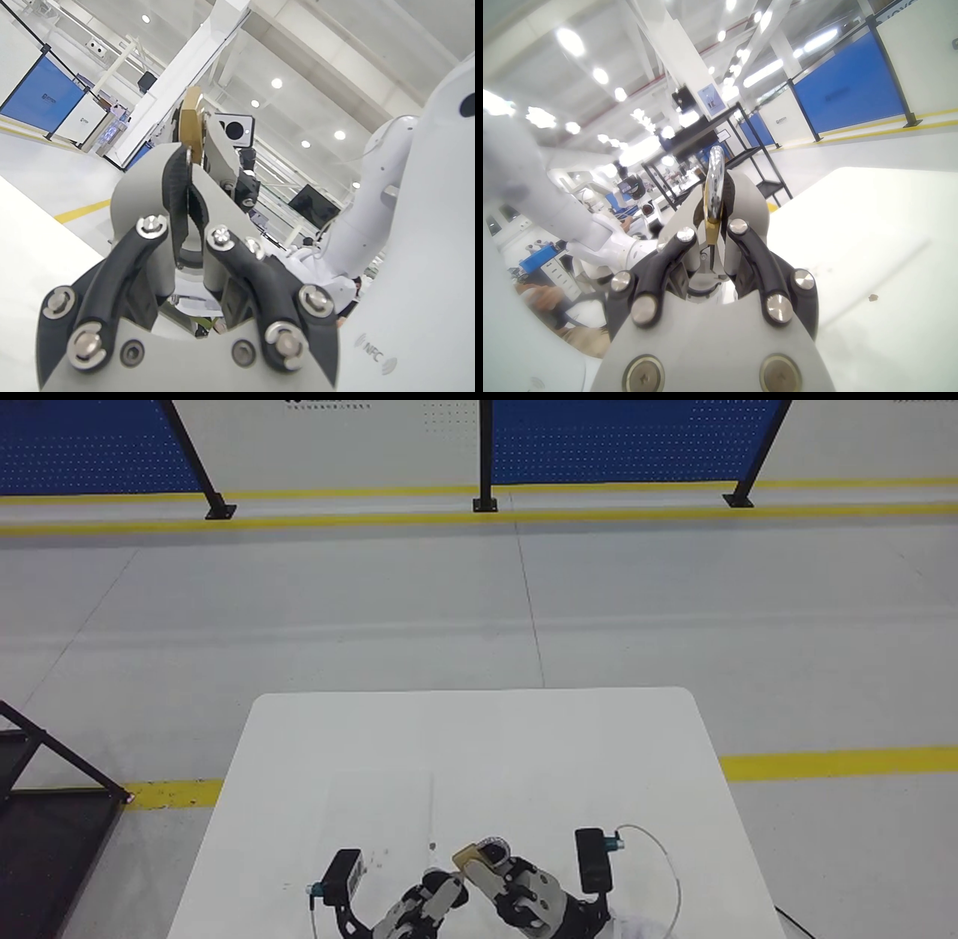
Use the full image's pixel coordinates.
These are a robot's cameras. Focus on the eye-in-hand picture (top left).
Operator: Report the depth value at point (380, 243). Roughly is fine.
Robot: About 51 cm
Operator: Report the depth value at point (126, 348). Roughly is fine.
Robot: About 7 cm
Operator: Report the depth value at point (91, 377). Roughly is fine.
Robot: About 6 cm
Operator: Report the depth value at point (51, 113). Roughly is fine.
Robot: About 345 cm
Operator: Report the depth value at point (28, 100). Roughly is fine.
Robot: About 288 cm
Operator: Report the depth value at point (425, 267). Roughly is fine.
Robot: About 22 cm
